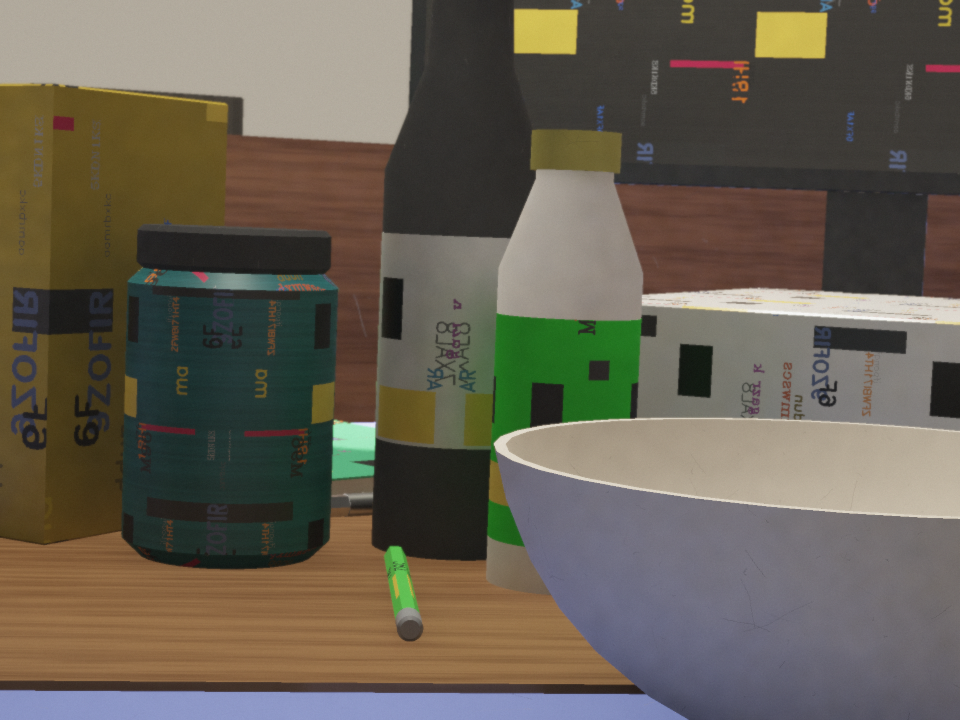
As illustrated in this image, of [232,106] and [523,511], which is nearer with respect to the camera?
[523,511]

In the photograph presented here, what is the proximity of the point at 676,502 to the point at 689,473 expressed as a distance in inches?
5.94

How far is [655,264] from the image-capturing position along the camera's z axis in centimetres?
136.2

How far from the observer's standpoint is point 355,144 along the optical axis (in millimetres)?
1252

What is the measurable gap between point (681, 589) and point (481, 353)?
0.262 metres

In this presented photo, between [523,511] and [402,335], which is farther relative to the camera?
[402,335]

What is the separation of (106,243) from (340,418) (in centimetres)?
60.5

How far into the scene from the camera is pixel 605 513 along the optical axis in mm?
402

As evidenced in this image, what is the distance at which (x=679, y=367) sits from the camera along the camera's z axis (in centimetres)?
70.0

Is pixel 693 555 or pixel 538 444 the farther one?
pixel 538 444

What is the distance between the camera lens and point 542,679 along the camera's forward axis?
490mm

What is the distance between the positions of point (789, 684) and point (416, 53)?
2.388 feet

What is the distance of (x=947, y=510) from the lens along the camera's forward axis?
0.529m

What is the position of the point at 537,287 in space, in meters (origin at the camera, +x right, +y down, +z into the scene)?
(0.019, -0.023, 0.595)

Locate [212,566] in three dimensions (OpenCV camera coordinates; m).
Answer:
(-0.090, 0.070, 0.620)

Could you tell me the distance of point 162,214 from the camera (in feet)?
2.266

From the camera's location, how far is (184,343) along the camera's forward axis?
2.004 feet
